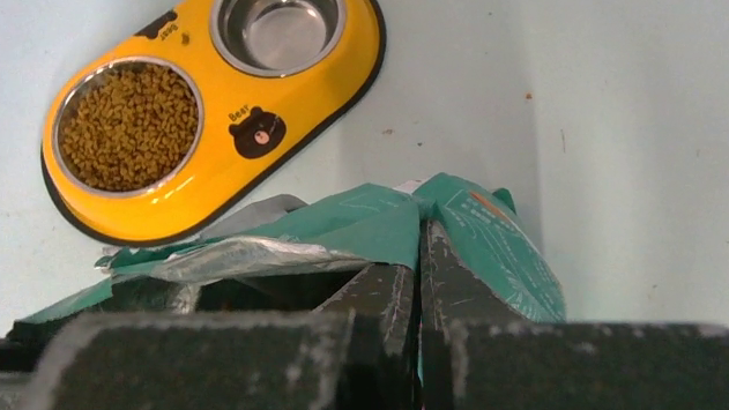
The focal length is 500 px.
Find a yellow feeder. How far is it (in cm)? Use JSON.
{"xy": [272, 43], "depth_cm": 52.8}
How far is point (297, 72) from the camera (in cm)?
47.5
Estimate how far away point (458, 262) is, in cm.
10.6
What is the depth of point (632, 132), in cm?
51.6
